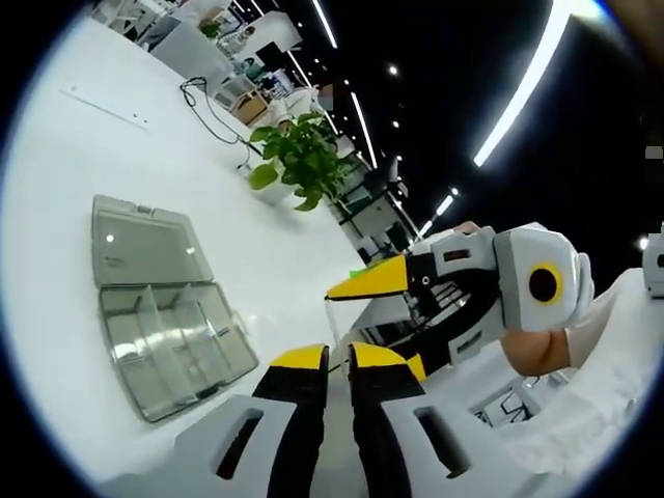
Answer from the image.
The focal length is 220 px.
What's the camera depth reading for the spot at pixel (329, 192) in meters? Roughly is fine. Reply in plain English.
The camera sees the spot at pixel (329, 192) at a depth of 0.7 meters.
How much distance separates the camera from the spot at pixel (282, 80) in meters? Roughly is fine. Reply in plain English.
As far as I can tell, the spot at pixel (282, 80) is 3.9 meters from the camera.
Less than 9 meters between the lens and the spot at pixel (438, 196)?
Yes.
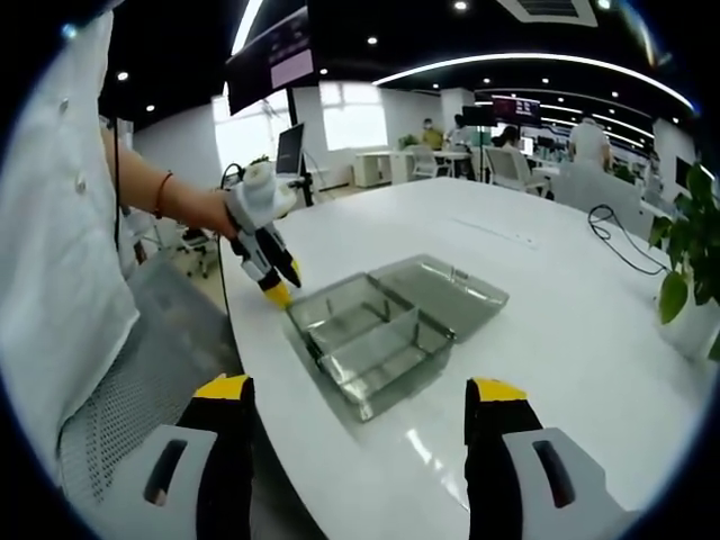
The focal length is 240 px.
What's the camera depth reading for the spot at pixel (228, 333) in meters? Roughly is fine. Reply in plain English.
The camera sees the spot at pixel (228, 333) at a depth of 0.3 meters.
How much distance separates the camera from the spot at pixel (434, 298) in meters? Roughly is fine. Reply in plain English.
As far as I can tell, the spot at pixel (434, 298) is 0.3 meters from the camera.
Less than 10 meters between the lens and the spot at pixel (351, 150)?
Yes.
